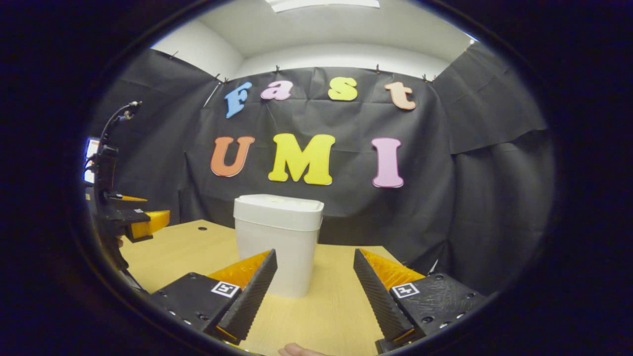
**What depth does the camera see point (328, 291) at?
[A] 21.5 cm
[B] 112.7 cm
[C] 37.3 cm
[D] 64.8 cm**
C

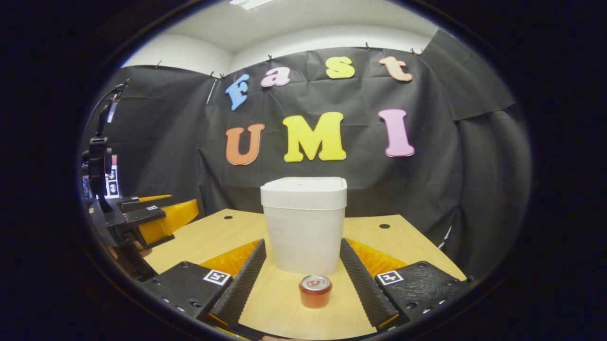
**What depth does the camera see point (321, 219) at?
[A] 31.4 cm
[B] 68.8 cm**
A

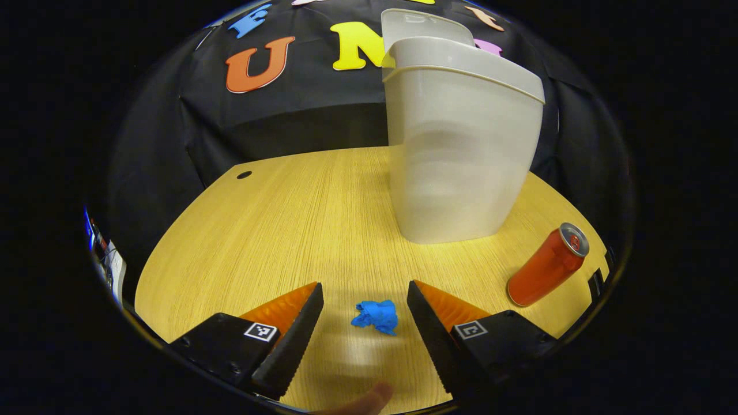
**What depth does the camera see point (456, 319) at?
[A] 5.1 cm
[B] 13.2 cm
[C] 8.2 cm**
C

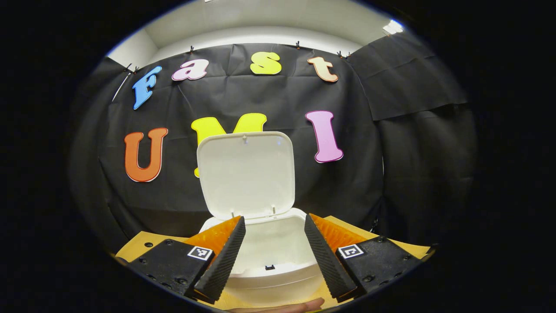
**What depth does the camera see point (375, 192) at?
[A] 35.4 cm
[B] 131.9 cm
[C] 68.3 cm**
C

